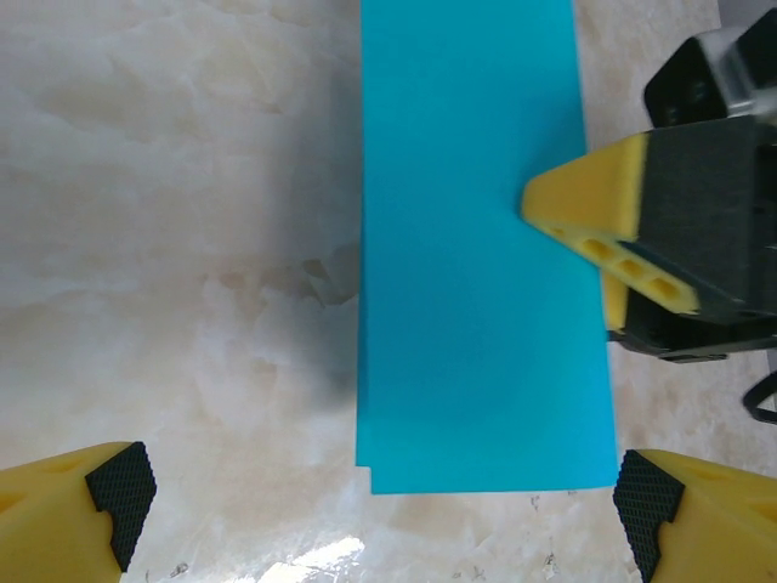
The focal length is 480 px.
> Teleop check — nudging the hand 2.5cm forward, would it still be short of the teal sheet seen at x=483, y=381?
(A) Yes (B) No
A
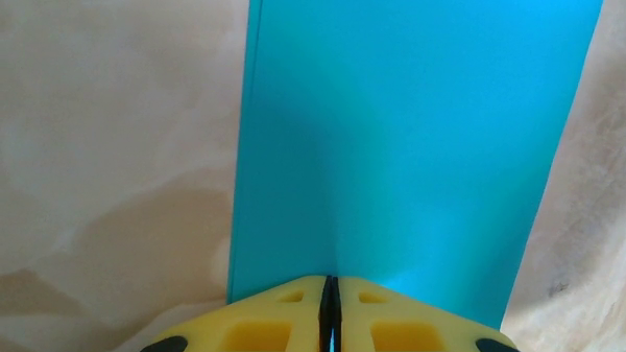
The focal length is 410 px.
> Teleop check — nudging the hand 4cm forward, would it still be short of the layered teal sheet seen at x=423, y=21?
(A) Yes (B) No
B
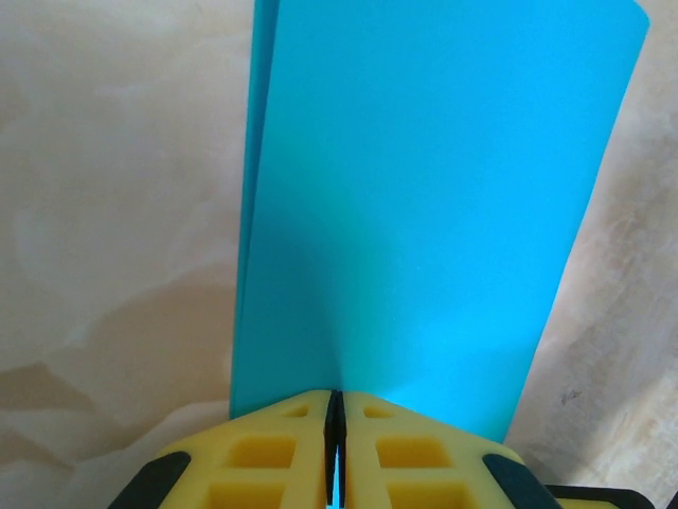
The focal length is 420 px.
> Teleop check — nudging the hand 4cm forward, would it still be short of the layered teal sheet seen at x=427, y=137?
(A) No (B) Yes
A
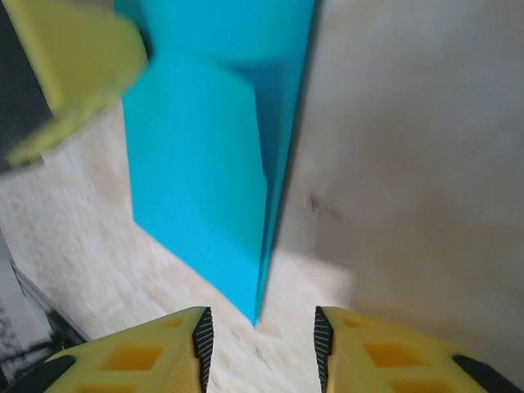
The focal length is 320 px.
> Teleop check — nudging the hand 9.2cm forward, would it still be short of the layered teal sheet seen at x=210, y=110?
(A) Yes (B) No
B
